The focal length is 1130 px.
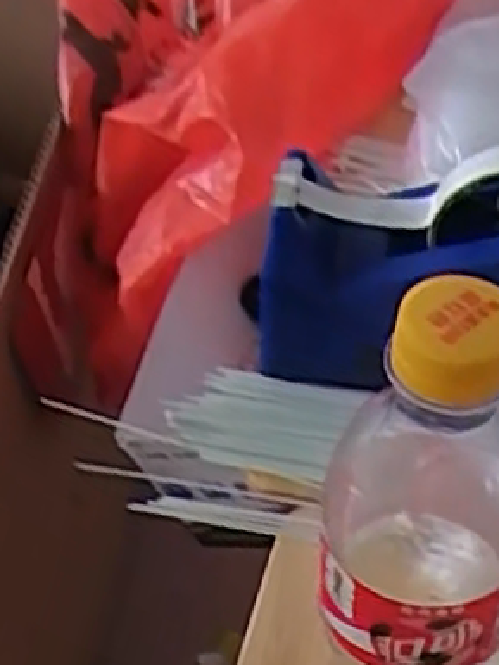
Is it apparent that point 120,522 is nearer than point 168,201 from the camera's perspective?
No

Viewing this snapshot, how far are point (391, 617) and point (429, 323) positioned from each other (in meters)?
0.097

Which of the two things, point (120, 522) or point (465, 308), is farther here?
point (120, 522)

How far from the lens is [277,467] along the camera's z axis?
547 millimetres

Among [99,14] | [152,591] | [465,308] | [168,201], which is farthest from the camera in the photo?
[152,591]

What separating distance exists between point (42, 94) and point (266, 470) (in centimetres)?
48.8

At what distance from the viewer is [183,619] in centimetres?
96.2

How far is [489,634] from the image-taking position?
33.3 centimetres

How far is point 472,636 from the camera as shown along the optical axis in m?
0.331

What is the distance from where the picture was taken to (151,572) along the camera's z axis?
921 millimetres

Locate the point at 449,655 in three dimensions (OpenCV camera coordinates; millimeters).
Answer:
(61, 98, 333)

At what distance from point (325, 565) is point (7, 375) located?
459mm

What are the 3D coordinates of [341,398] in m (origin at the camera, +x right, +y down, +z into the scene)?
(0.046, 0.033, 0.567)

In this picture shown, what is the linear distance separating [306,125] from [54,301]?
19.9 cm

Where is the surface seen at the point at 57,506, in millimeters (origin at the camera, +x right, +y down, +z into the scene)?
(-141, 129, 836)

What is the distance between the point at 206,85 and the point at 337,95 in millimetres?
112

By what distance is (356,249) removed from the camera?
0.542 m

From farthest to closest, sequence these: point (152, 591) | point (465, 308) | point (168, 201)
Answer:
1. point (152, 591)
2. point (168, 201)
3. point (465, 308)

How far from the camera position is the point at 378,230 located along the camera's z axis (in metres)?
0.534

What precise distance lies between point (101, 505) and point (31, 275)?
0.212 m

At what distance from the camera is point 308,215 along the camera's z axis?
535 mm

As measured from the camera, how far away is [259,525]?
52.4 cm

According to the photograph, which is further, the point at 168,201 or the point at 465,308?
the point at 168,201
